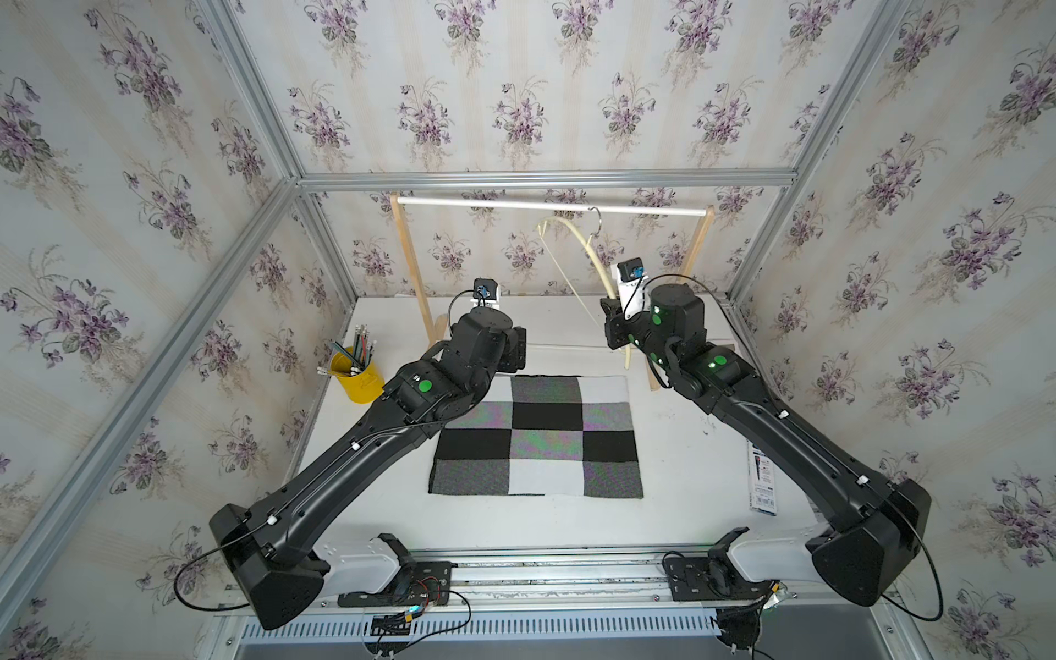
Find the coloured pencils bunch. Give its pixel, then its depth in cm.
(359, 361), 96.2 cm
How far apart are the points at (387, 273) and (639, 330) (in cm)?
86.4
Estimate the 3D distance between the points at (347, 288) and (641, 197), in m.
0.882
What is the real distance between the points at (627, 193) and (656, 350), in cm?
59.1
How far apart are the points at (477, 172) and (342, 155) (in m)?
0.314
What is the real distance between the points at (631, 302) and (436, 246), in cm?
72.1
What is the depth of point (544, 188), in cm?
102.6
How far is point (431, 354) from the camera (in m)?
0.524
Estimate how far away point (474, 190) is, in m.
1.030
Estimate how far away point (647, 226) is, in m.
1.108
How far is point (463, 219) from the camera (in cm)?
108.2
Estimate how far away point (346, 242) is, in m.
1.129
